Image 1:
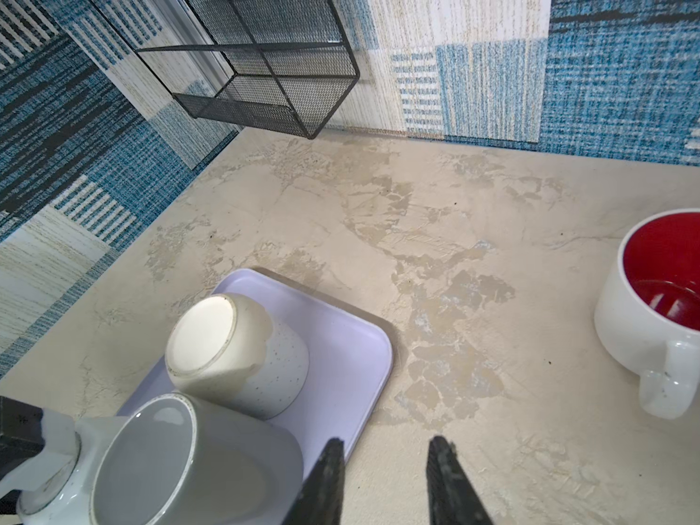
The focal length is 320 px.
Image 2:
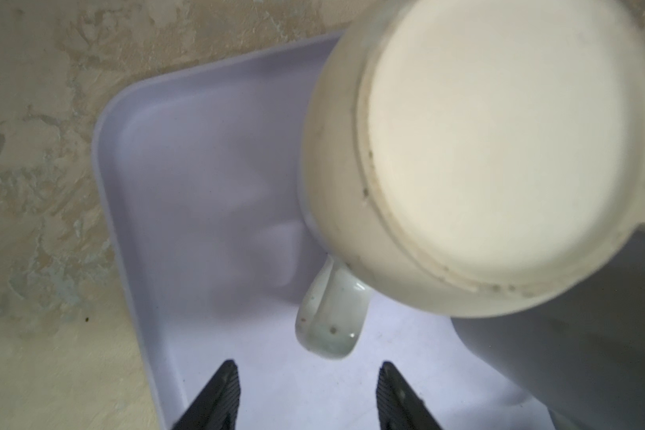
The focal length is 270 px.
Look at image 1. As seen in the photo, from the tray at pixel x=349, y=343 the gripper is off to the right.
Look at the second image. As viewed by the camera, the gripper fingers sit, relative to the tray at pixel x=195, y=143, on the right.
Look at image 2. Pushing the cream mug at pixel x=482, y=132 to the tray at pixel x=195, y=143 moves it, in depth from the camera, farther
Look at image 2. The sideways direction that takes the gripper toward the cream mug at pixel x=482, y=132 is right.
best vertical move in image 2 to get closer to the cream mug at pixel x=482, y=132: up
